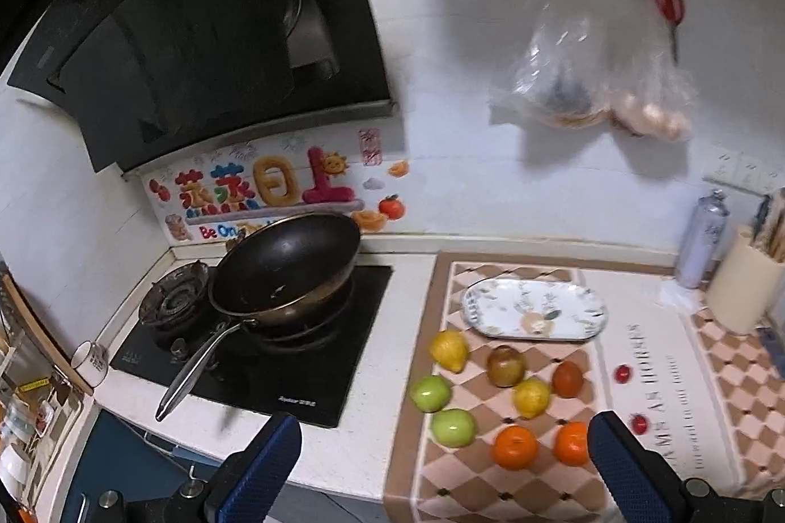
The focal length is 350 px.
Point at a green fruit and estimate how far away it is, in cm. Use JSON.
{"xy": [429, 393], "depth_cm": 49.0}
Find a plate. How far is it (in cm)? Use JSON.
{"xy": [499, 306], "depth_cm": 65.9}
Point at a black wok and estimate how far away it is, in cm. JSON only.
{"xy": [294, 263], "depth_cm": 68.9}
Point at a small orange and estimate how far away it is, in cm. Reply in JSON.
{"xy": [514, 450], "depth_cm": 41.6}
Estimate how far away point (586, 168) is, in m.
0.627
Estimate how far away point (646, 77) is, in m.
0.400
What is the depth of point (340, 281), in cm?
55.2
